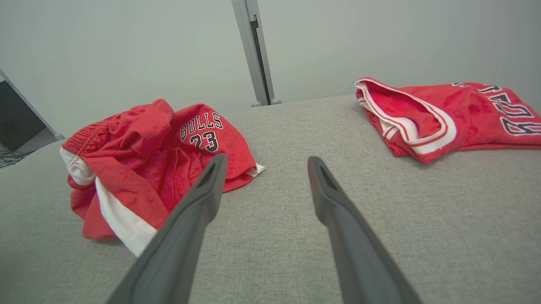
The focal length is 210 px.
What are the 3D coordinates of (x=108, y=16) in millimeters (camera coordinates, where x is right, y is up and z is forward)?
(-479, 397, 595)

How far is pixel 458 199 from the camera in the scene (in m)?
0.187

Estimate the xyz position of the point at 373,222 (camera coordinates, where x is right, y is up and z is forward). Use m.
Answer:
(0.096, -0.067, 0.185)

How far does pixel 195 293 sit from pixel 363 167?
20.9cm

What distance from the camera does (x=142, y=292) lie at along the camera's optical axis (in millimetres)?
50

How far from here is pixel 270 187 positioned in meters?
0.236

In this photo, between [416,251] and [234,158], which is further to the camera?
[234,158]

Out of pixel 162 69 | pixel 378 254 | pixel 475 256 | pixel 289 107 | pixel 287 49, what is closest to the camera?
pixel 378 254

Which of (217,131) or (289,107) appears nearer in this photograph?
(217,131)

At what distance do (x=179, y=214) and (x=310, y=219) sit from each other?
15.2 cm

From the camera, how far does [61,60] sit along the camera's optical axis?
0.696 m

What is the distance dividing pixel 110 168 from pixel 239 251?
13.8 cm

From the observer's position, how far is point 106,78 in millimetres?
723

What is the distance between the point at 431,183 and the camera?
20.5 centimetres

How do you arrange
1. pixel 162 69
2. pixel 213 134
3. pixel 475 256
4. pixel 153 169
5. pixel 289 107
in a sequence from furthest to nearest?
pixel 162 69, pixel 289 107, pixel 213 134, pixel 153 169, pixel 475 256

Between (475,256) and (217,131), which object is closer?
(475,256)

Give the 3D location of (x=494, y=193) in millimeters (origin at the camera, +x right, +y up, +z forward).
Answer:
(215, -43, 185)

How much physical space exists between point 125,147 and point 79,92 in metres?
0.854

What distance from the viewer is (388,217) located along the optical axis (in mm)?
187

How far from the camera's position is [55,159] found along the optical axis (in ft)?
1.382

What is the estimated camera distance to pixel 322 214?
83 millimetres

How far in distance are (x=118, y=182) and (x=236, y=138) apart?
134 millimetres

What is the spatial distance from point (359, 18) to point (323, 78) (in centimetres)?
18.1
